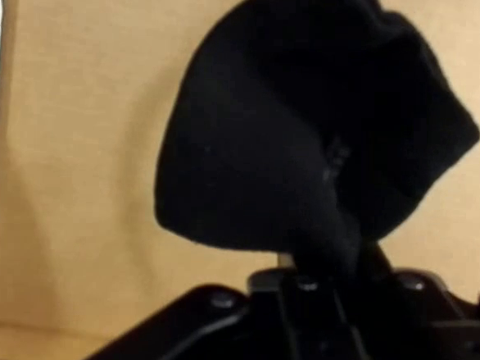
width of the folded black sock at (x=250, y=154): 7.0 cm
farther from lens, the folded black sock at (x=250, y=154) or the shallow cardboard tray at (x=77, y=178): the shallow cardboard tray
